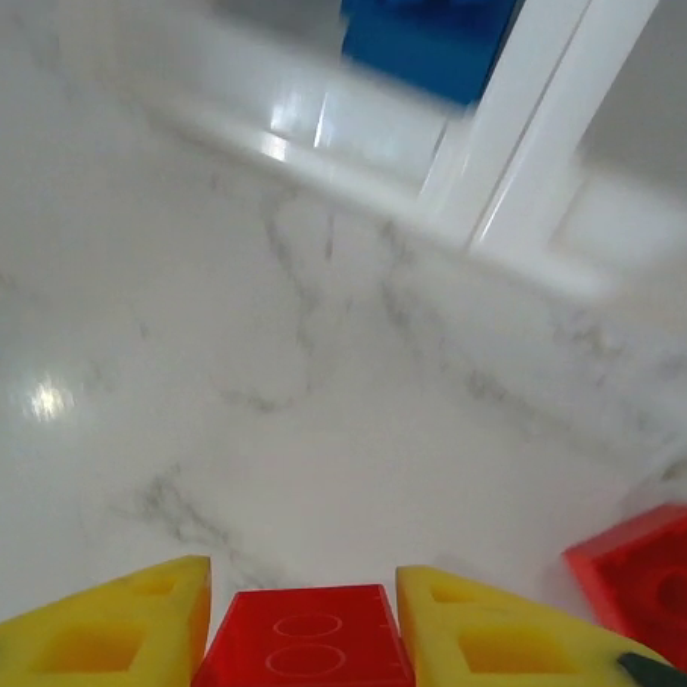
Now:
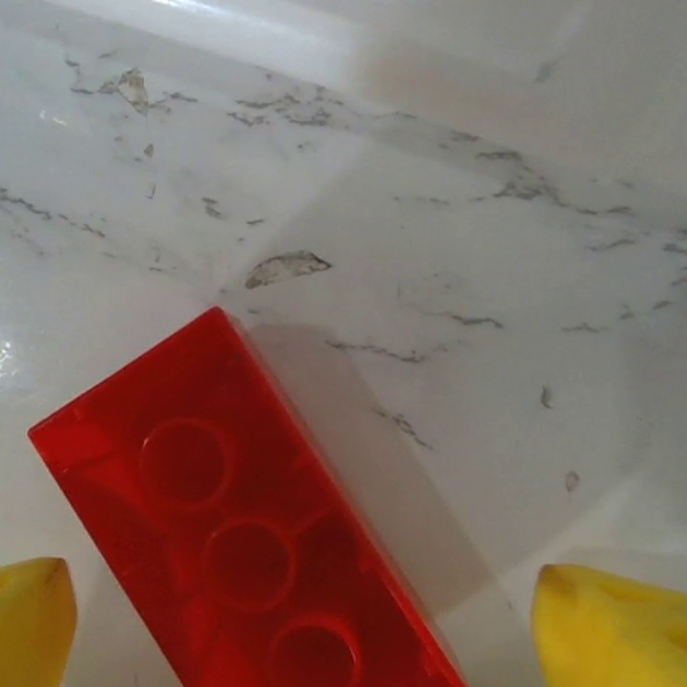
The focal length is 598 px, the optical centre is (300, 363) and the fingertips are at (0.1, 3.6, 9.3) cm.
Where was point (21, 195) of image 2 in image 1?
[517, 396]
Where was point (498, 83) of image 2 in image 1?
out of view
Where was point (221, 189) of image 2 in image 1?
[647, 412]
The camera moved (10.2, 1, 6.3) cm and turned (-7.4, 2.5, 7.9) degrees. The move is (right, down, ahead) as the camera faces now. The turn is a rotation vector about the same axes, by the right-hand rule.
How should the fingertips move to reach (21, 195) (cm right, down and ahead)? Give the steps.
Match in image 1: (517, 396)
Lens distortion: small
Without the rotation = (517, 396) rotated by (7.4, -2.5, -7.9) degrees = (486, 291)
Shift in x = 486 - 21 = 465 px
Pixels from centre = 486 - 300 = 186 px
Depth = (focal length * move right - pixels from centre * move ahead) / shift = (598 * 10.2 - 186 * 6.3) / 465 = (6099.6 - 1171.8) / 465 = 4927.8 / 465 = 10.6 cm
Right of the camera = (x - centre x) * depth / focal length = (21 - 300) * 10.6 / 598 = -4.9 cm
Down from the camera = (y - centre y) * depth / focal length = (195 - 363) * 10.6 / 598 = -3.0 cm
Offset = (right, down, depth) - fingertips = (-4.9, -3.0, 10.6) - (0.1, 3.6, 9.3) = (-5.0, -6.6, 1.3) cm
Between the fingers? no
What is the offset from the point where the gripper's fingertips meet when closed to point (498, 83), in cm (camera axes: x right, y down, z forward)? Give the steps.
Match in image 1: out of view, so can't triangulate
Depth by eye: about 9.5 cm
Right of the camera = (x - centre x) * depth / focal length = (498 - 300) * 9.5 / 598 = 3.1 cm
Down from the camera = (y - centre y) * depth / focal length = (83 - 363) * 9.5 / 598 = -4.4 cm
Offset = (right, down, depth) - fingertips = (3.1, -4.4, 9.5) - (0.1, 3.6, 9.3) = (3.0, -8.0, 0.2) cm
Between the fingers? no
